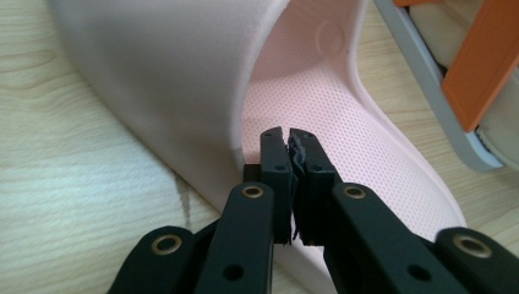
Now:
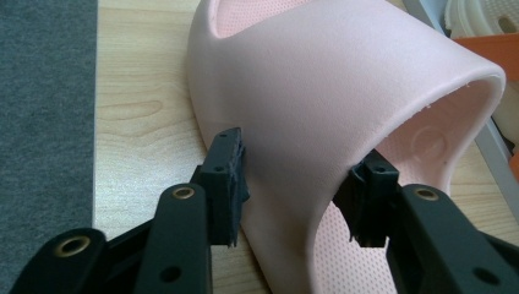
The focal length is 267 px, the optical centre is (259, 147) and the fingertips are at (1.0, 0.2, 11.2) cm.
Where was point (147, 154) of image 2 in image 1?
[41, 106]
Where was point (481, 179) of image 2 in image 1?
[416, 106]
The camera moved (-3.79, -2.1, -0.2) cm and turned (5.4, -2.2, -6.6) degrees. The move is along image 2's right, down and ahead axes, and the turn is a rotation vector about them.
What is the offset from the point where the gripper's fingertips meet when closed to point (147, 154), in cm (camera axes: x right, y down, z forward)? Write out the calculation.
In image 1: (41, 106)
Lens distortion: small
With the camera's turn undone = (41, 106) rotated by (-5.4, 2.2, 6.6) degrees = (65, 109)
Parallax in x = 65 - 147 = -82 px
Pixels from centre = 65 - 259 = -194 px
Depth = (focal length * move right - pixels from centre * move ahead) / parallax = (267 * (-3.79) - (-194) * (-0.2)) / (-82) = (-1011.93 - 38.8) / (-82) = -1050.73 / (-82) = 12.8 cm
Right of the camera = (x - centre x) * depth / focal length = (147 - 259) * 12.8 / 267 = -5.4 cm
Down from the camera = (y - centre y) * depth / focal length = (154 - 147) * 12.8 / 267 = 0.3 cm
Offset = (right, down, depth) - fingertips = (-5.4, 0.3, 12.8) - (1.0, 0.2, 11.2) = (-6.4, 0.1, 1.6) cm
Would the fingertips close on that exact spot? no
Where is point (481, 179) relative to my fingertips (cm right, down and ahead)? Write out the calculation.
In image 1: (416, 106)
Lens distortion: small
With the camera's turn undone = (416, 106) rotated by (-5.4, 2.2, 6.6) degrees = (431, 150)
Parallax in x = 431 - 481 = -50 px
Pixels from centre = 431 - 259 = 172 px
Depth = (focal length * move right - pixels from centre * move ahead) / parallax = (267 * (-3.79) - 172 * (-0.2)) / (-50) = (-1011.93 - (-34.4)) / (-50) = -977.53 / (-50) = 19.6 cm
Right of the camera ~ 16.5 cm
Down from the camera ~ 2.4 cm
Offset = (right, down, depth) - fingertips = (16.5, 2.4, 19.6) - (1.0, 0.2, 11.2) = (15.5, 2.2, 8.4) cm
Would the fingertips close on that exact spot? no
